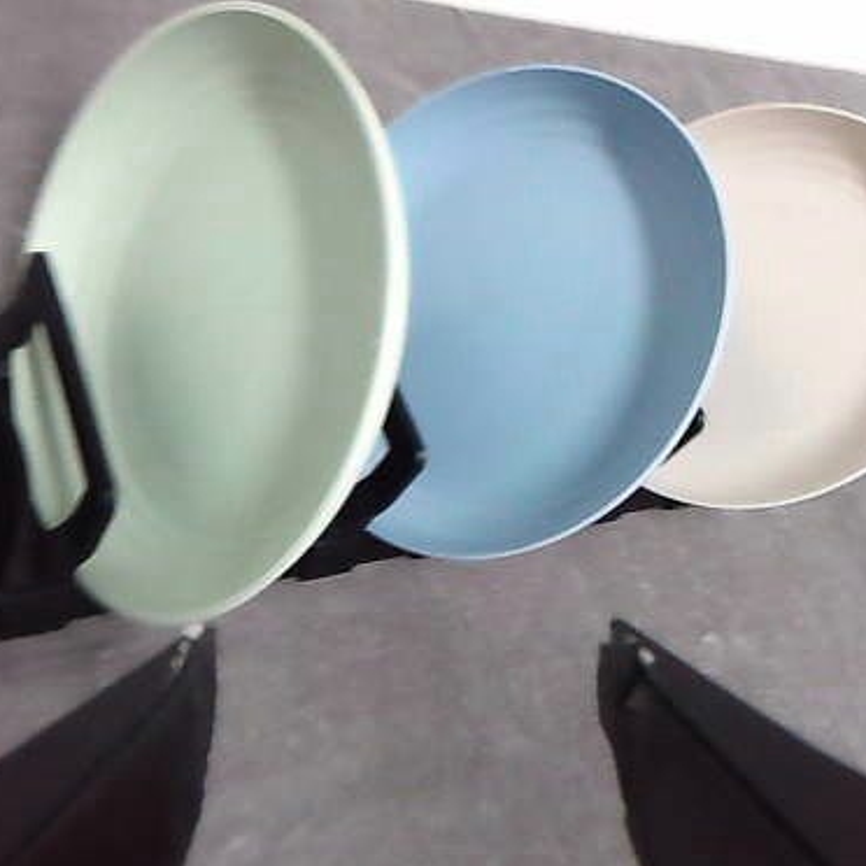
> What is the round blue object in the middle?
A plate
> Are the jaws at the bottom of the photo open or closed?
Open
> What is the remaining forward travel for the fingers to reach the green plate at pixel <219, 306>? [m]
Approximately 0.254 m.
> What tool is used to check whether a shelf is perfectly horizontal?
A spirit level
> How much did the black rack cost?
I can't tell its price from the photo.
